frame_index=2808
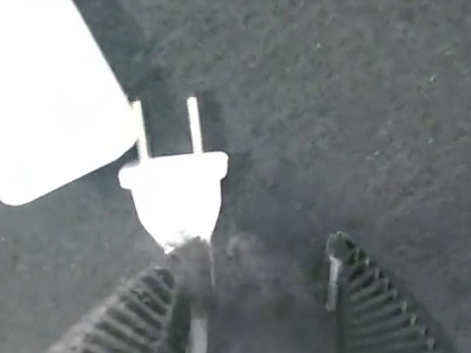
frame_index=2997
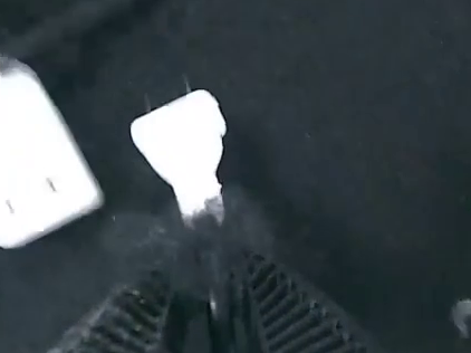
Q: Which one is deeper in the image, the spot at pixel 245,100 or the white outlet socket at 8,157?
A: the spot at pixel 245,100
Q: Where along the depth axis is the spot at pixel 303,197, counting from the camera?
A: 173 millimetres
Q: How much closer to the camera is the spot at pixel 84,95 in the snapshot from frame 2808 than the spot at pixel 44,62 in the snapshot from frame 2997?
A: 50 millimetres
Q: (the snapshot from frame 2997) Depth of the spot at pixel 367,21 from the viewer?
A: 176 millimetres
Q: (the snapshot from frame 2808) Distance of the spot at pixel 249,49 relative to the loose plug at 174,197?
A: 39 millimetres
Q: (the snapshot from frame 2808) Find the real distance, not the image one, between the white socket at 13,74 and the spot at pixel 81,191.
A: 34 millimetres
